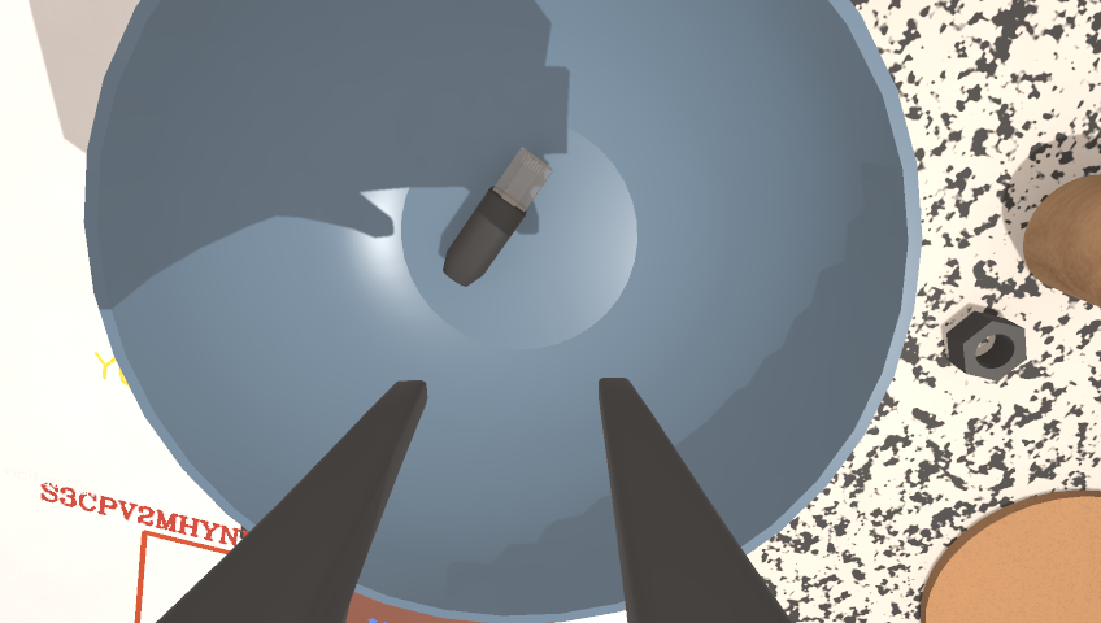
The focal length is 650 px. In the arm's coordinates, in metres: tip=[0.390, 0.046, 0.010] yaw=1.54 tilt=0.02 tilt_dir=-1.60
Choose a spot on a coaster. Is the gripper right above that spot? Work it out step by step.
Coaster: at (1023, 565)
Where the gripper would land: (532, 289)
Gap right in the image ~ 0.184 m
Gap up in the image ~ -0.111 m
Image right, in the arm's axes = (cos(yaw), sin(yaw)) = (cos(1.54), sin(1.54)) = (0.031, 1.000)
Image up, in the arm's axes = (-sin(yaw), cos(yaw)) = (-1.000, 0.031)
Move = gap right * image right + gap up * image up = 0.184 * (0.031, 1.000) + (-0.111) * (-1.000, 0.031) = (0.117, 0.181) m
Target = tip + move = (0.390, 0.046) + (0.117, 0.181) = (0.507, 0.227) m
Distance to move = sqrt(0.117**2 + 0.181**2) = 0.216 m
Lined up (within 0.02 m)? 0.216 >= 0.02, so no
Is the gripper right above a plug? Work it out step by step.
Plug: at (495, 218)
Where the gripper would land: (532, 289)
Gap right in the image ~ -0.009 m
Gap up in the image ~ 0.027 m
Image right, in the arm's axes = (cos(yaw), sin(yaw)) = (cos(1.54), sin(1.54)) = (0.031, 1.000)
Image up, in the arm's axes = (-sin(yaw), cos(yaw)) = (-1.000, 0.031)
Move = gap right * image right + gap up * image up = -0.009 * (0.031, 1.000) + 0.027 * (-1.000, 0.031) = (-0.027, -0.008) m
Target = tip + move = (0.390, 0.046) + (-0.027, -0.008) = (0.363, 0.038) m
Distance to move = sqrt((-0.027)**2 + (-0.008)**2) = 0.028 m
Lined up (within 0.02 m)? 0.028 >= 0.02, so no
